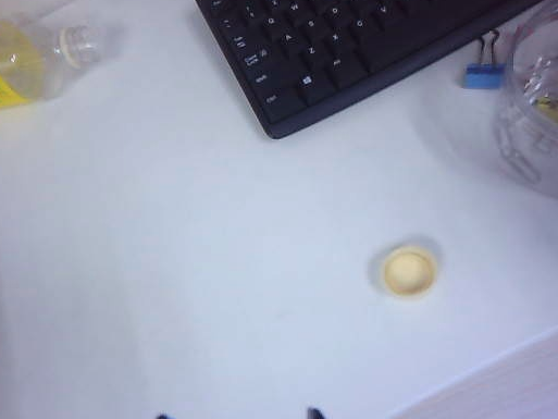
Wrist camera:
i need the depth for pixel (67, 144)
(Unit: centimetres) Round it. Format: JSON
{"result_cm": 42}

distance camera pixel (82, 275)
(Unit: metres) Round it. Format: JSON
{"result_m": 0.36}

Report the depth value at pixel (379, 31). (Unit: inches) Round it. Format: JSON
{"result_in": 14}

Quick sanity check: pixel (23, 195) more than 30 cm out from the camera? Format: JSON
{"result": true}

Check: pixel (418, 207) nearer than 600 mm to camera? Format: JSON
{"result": true}

